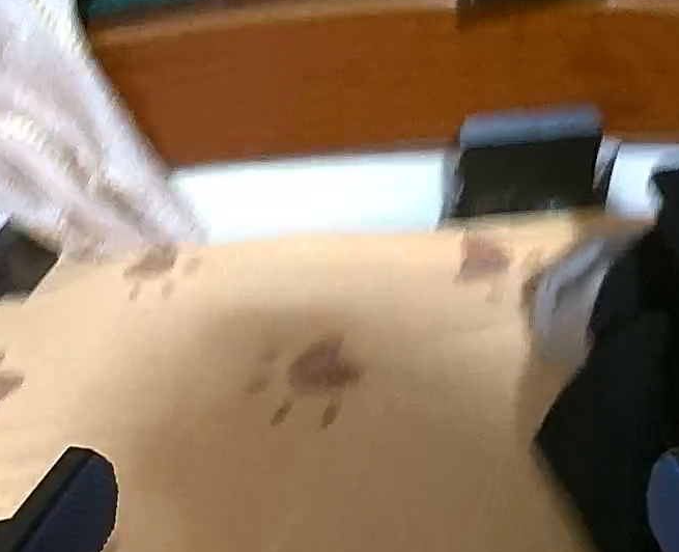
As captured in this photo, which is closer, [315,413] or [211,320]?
[315,413]

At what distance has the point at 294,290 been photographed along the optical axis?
404mm

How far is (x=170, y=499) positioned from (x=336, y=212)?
0.842 feet

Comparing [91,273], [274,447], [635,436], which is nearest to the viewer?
[635,436]

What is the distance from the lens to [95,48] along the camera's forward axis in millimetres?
402

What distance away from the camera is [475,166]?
40.3 centimetres

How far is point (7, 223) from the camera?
449 mm

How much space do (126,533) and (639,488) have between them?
221mm

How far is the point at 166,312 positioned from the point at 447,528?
23.0 cm

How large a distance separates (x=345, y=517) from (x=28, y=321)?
0.895 ft

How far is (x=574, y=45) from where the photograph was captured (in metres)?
0.375

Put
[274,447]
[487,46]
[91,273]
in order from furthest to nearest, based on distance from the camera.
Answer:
[91,273] → [487,46] → [274,447]

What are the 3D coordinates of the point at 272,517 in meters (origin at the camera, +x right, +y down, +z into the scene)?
(-0.031, 0.107, 0.269)

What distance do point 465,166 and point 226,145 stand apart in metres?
0.170

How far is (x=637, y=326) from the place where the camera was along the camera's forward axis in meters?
0.249

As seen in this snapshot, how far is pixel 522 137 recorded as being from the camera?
0.388 metres

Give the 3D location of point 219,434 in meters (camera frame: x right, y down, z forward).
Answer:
(-0.061, 0.080, 0.312)

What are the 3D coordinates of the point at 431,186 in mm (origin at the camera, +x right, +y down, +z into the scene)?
(66, -65, 452)

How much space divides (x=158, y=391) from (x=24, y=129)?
200 millimetres

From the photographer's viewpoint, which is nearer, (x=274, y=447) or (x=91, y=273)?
(x=274, y=447)

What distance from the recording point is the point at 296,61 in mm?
403

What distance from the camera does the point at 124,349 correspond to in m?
0.376

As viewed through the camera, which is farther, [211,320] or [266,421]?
[211,320]
